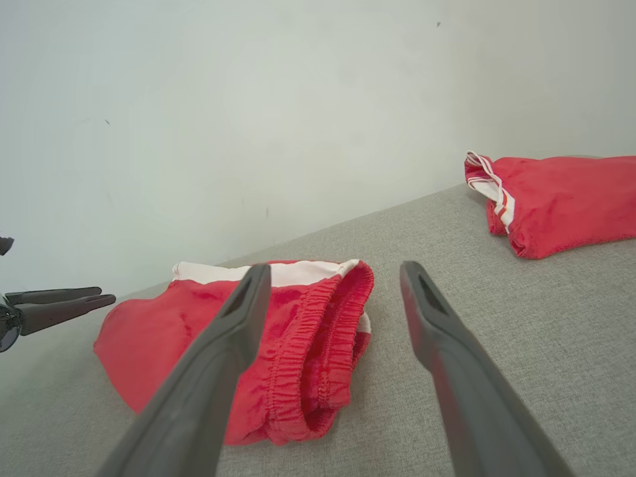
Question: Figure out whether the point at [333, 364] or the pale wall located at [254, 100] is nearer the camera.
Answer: Looks like the point at [333, 364].

